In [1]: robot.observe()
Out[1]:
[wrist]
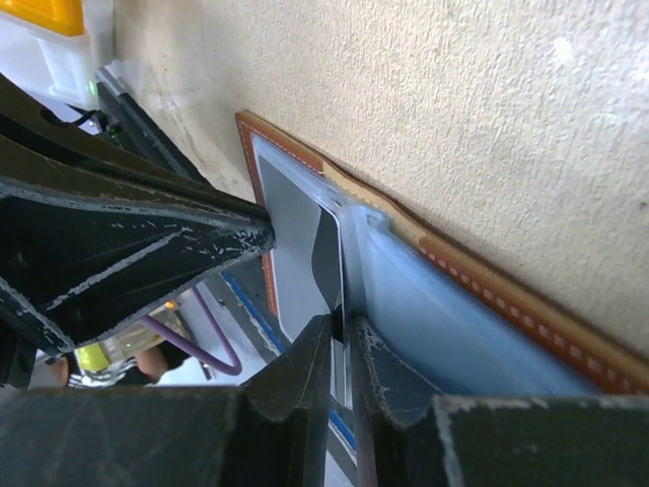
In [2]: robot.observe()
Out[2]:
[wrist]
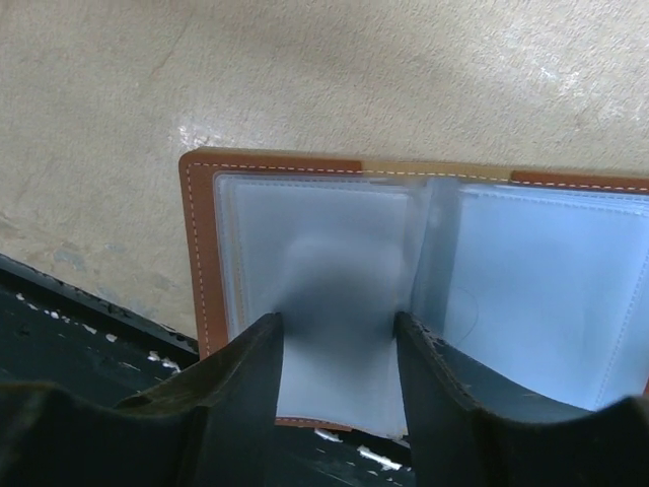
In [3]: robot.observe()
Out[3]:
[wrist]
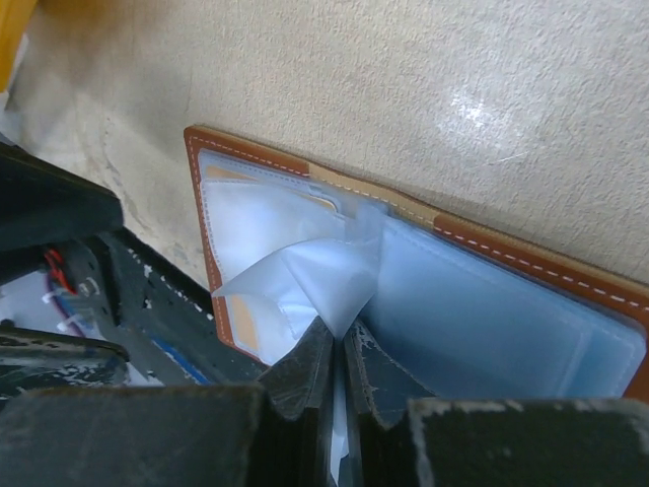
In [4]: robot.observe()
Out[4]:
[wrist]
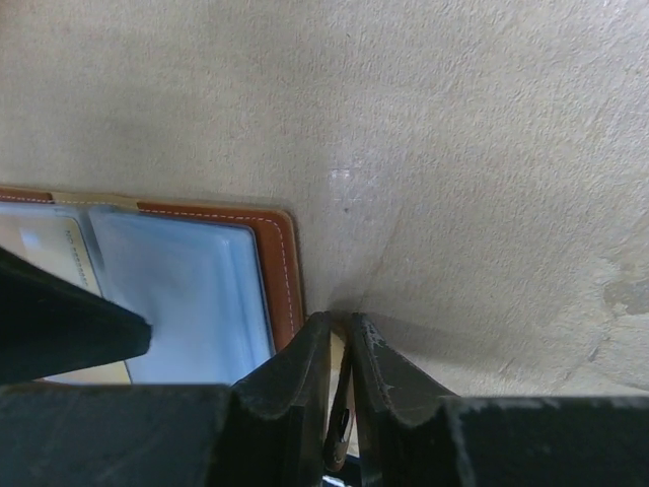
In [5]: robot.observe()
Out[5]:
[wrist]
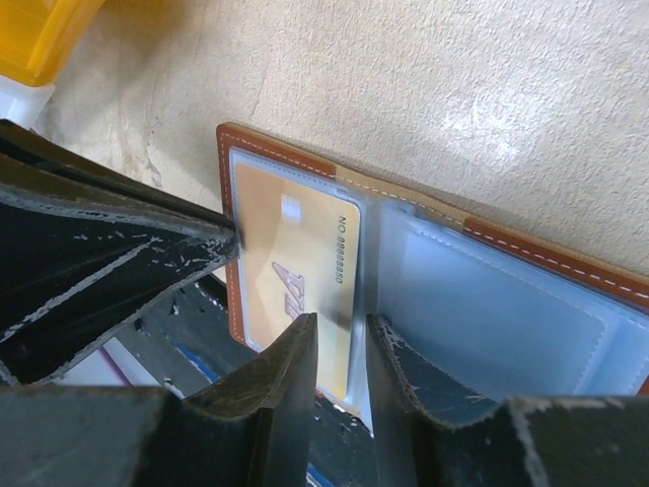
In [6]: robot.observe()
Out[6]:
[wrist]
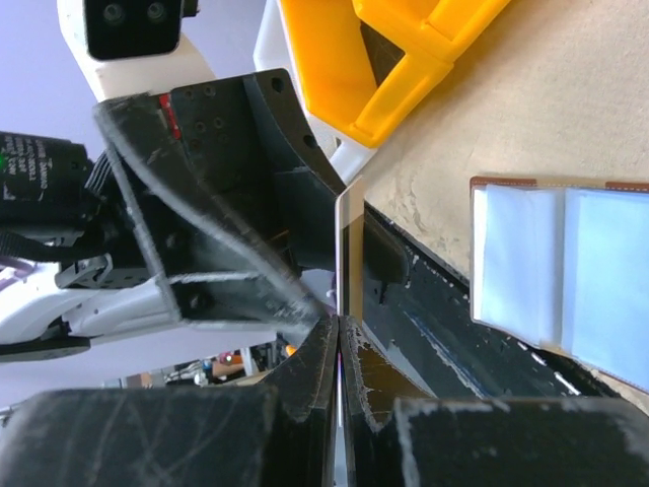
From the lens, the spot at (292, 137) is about 21.0 cm away.
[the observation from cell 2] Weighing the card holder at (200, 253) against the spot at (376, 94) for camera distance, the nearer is the spot at (376, 94).
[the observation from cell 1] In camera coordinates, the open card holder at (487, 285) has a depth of 8.7 cm.
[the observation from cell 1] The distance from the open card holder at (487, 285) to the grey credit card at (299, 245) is 8.3 cm.
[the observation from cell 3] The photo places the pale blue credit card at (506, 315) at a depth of 9.9 cm.
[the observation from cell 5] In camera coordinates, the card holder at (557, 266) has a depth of 9.7 cm.
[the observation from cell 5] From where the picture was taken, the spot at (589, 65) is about 8.3 cm away.
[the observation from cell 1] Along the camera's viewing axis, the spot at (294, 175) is 14.0 cm out.
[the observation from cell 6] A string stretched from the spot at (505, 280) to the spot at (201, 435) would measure 26.8 cm.
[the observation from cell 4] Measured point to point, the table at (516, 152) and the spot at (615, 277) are 4.4 cm apart.
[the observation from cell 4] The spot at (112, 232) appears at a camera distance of 16.3 cm.
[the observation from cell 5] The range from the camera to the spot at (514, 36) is 9.0 cm.
